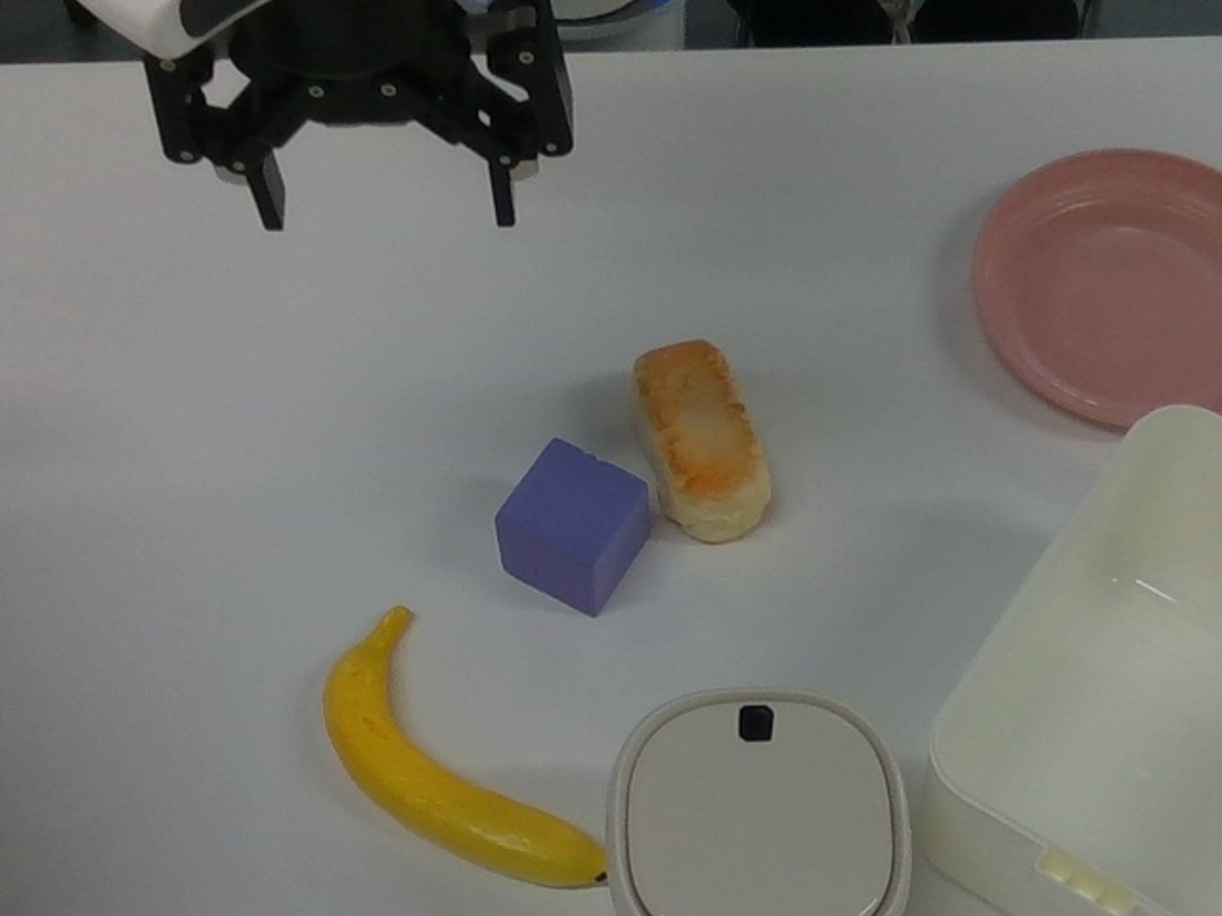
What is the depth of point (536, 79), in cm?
60.8
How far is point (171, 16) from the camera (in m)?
0.489
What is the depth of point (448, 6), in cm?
58.9
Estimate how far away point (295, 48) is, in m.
0.557
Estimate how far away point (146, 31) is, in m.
0.486
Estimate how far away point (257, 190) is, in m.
0.663
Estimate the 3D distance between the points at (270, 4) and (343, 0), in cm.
2.3
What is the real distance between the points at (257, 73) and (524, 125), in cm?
9.9
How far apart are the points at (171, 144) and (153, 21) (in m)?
0.155
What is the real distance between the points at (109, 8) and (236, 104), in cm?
15.9
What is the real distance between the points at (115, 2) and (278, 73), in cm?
12.1
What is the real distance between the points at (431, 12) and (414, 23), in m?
0.010
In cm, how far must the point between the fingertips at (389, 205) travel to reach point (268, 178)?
4.9
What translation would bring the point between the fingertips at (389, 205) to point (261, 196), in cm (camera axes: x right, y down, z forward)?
-4.5, 0.3, -2.5
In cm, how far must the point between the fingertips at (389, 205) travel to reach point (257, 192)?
5.4
